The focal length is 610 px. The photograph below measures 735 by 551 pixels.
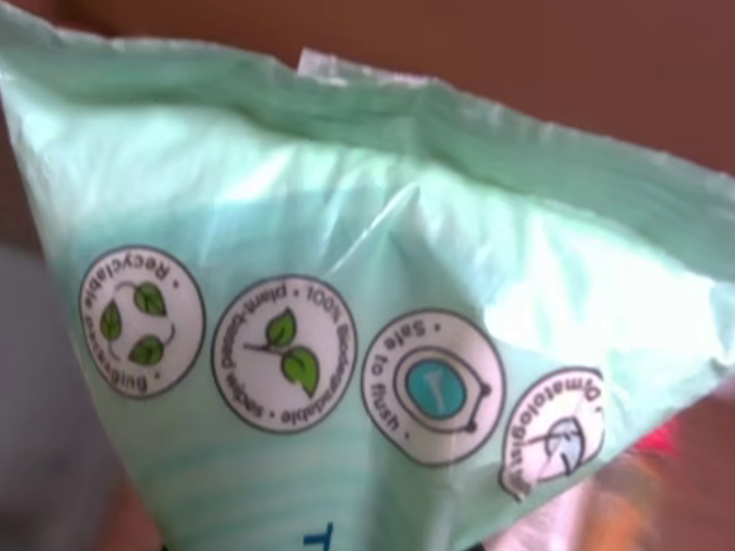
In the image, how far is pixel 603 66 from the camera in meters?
0.565

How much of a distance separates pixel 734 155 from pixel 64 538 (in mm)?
674

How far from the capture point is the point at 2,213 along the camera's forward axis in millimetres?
482

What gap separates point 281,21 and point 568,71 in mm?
292

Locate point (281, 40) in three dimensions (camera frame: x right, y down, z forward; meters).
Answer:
(-0.095, -0.257, 0.662)

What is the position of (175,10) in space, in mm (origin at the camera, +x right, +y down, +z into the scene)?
(-219, -302, 677)

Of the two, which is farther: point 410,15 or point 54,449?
point 410,15

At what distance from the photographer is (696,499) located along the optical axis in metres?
0.606

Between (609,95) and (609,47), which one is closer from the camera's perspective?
(609,47)

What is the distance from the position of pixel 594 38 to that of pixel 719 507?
455 millimetres

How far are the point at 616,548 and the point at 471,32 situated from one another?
1.537 ft

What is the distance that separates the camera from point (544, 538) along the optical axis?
1.686 ft

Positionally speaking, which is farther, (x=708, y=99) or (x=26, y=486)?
(x=708, y=99)

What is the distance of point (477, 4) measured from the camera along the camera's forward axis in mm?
555

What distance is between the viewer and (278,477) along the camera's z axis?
0.070 metres

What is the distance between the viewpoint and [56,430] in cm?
46.8

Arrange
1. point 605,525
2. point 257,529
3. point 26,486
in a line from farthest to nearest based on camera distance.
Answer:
point 605,525 > point 26,486 > point 257,529

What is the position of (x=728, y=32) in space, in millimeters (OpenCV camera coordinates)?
(280, -190, 507)

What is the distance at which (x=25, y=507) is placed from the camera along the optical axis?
0.440m

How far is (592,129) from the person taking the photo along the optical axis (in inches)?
24.69

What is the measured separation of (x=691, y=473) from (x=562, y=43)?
0.428 meters

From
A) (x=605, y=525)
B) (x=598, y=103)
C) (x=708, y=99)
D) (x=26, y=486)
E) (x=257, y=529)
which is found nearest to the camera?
(x=257, y=529)

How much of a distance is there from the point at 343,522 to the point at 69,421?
1.574 ft
